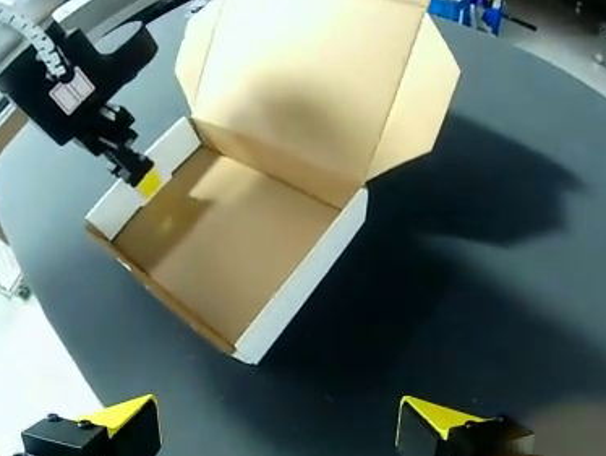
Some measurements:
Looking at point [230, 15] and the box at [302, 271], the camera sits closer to the box at [302, 271].
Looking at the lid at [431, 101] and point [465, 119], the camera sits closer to the lid at [431, 101].
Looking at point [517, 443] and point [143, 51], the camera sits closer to point [517, 443].
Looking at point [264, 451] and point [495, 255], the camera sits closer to point [264, 451].
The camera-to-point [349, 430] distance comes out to 19.1 cm.
